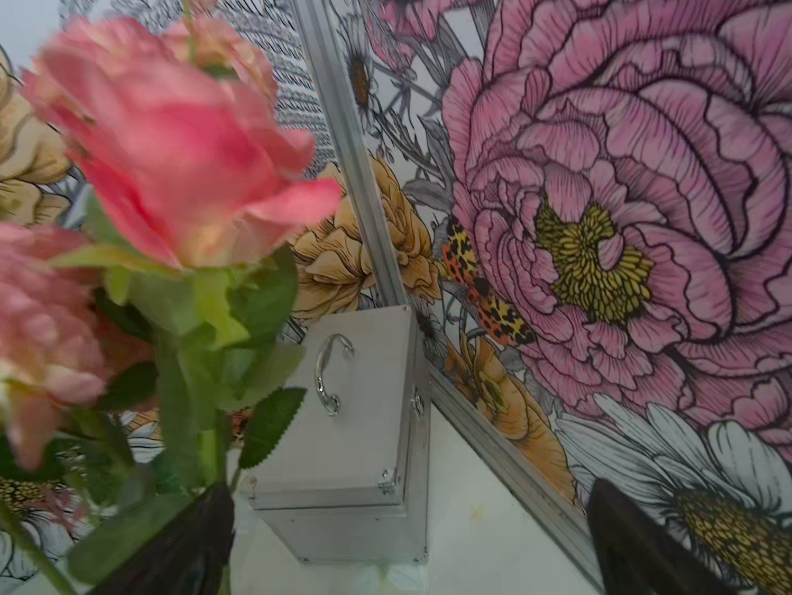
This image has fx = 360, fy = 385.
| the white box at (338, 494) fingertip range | 27 centimeters |
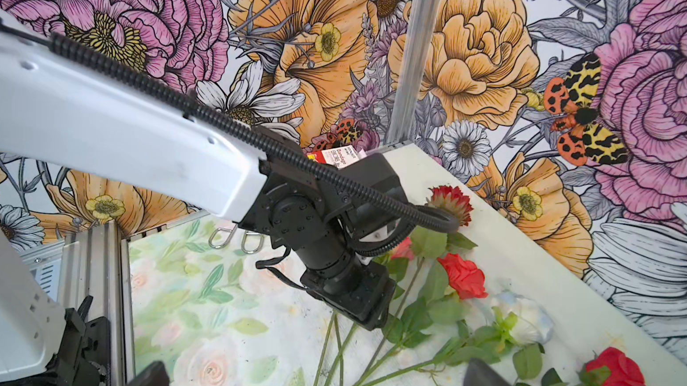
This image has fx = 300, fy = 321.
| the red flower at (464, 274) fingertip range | 44 centimeters |
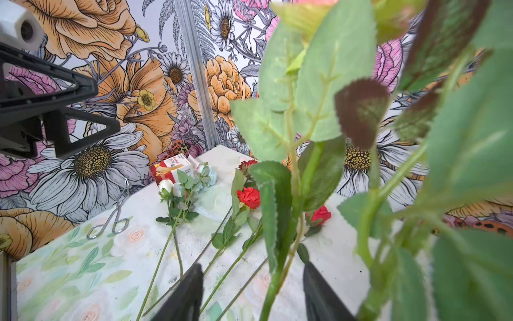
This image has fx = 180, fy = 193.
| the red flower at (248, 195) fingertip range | 41 centimeters |
